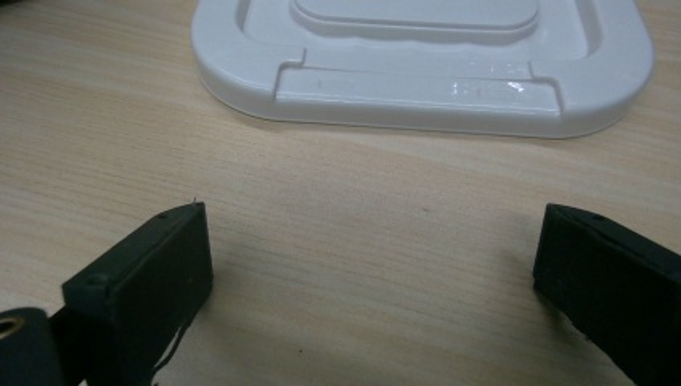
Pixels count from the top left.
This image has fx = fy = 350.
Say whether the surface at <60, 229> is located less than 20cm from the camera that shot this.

Yes.

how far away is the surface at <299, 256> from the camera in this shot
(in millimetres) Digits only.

101

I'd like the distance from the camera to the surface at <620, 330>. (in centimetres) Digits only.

6.7

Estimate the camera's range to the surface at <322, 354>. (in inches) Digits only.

3.5

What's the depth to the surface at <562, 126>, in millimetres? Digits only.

116

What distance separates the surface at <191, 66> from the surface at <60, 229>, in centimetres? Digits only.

7.4

